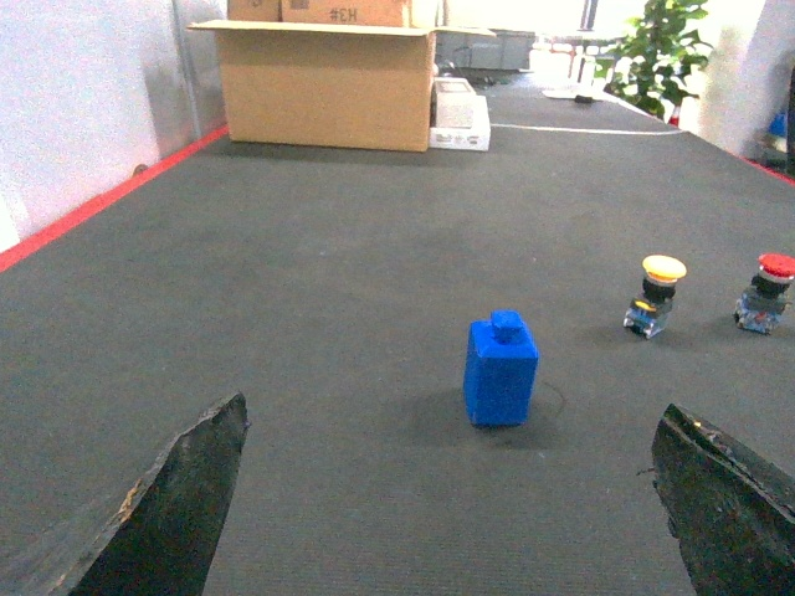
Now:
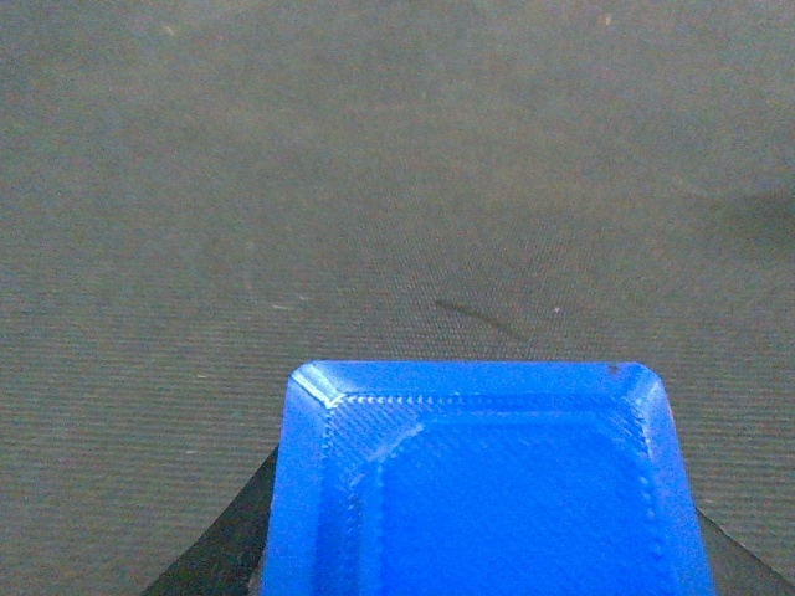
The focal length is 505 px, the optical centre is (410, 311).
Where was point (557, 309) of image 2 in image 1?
hidden
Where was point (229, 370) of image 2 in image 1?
[392, 378]
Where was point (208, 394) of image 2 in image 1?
[386, 384]
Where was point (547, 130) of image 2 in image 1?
[511, 301]
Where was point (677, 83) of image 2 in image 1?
[569, 285]
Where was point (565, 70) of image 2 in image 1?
[518, 277]
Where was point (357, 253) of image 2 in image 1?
[435, 342]
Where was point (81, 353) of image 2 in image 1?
[329, 371]
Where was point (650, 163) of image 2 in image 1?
[557, 315]
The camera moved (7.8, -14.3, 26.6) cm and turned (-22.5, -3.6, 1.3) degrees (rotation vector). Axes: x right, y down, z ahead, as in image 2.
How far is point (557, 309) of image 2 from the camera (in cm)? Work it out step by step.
Same point in image 1: hidden, so can't triangulate
Depth ≈ 19.7 cm
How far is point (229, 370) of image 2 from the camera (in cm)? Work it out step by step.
Same point in image 1: (392, 378)
Lens distortion: small
Without the rotation = (392, 378) rotated by (22.5, 3.6, -1.3) degrees = (423, 176)
Disparity in x = 423 − 229 = 194 px
Pixels from centre = 423 − 410 = 13 px
Depth = (focal length × move right − pixels from centre × move ahead) ÷ disparity = (505 × 7.8 − 13 × 26.6) ÷ 194 = (3939 − 345.8) ÷ 194 = 3593.2 ÷ 194 = 18.5 cm
